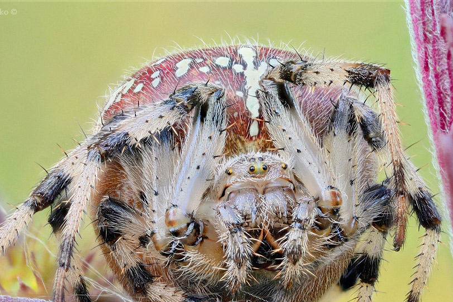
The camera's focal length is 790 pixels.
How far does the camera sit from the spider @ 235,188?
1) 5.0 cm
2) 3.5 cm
2

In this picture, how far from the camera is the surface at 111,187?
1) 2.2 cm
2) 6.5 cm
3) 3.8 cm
3

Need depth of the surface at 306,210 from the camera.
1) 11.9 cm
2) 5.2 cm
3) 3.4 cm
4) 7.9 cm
3

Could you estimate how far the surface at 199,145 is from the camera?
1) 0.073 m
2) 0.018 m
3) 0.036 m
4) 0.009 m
3

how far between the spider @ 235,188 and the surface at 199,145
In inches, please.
0.1 in.

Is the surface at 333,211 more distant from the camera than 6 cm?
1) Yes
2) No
2

